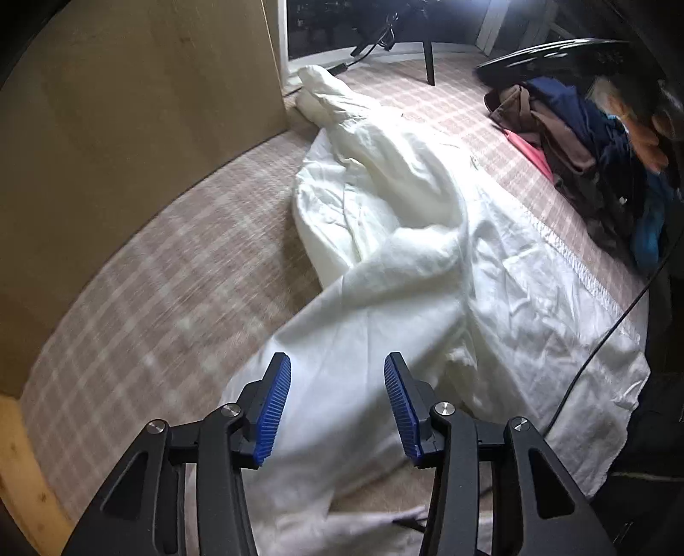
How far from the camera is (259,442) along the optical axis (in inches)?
2.56

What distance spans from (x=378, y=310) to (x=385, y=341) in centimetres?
2.0

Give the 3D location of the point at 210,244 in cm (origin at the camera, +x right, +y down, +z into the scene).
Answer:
(-11.4, -4.1, 20.8)

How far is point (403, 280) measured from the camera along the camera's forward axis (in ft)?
0.50

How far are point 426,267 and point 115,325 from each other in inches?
10.41

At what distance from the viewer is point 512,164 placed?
0.29 m

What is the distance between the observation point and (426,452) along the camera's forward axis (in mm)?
60

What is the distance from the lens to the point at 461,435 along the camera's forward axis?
0.198ft

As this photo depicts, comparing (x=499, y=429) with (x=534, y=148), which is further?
(x=534, y=148)

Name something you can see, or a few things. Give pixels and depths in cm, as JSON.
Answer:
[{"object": "plaid bedcover", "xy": [163, 274], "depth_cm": 19.5}]

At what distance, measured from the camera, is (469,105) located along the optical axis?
344mm

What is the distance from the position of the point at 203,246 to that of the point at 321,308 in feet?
0.43

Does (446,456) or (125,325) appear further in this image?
(125,325)

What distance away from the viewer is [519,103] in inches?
10.75

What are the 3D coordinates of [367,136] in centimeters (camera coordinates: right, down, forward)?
(2.5, -14.6, 21.7)

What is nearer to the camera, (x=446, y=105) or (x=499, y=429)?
(x=499, y=429)

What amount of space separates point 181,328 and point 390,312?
159 mm

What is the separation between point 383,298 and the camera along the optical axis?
0.504 ft
